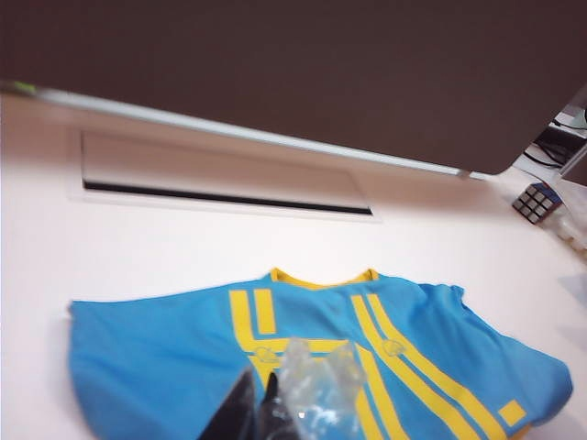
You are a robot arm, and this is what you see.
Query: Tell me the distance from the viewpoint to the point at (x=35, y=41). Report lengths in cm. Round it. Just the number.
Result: 43
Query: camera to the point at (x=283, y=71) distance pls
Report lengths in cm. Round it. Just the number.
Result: 54
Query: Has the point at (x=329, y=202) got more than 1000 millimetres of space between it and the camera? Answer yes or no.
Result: no
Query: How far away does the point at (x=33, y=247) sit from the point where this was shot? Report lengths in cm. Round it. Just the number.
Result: 35
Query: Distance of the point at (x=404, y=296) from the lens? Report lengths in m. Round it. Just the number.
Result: 0.47
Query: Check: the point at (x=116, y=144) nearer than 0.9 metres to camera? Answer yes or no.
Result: yes
